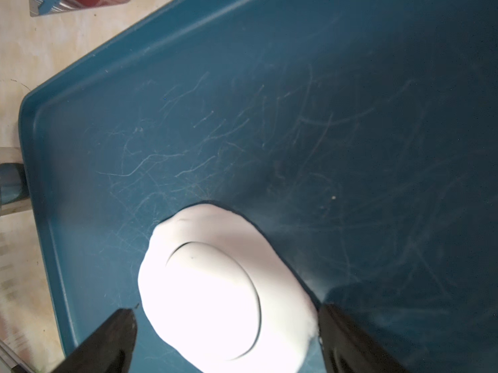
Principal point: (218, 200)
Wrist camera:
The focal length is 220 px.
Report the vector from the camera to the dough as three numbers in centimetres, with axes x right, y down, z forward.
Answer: (0.3, 5.5, 11.9)
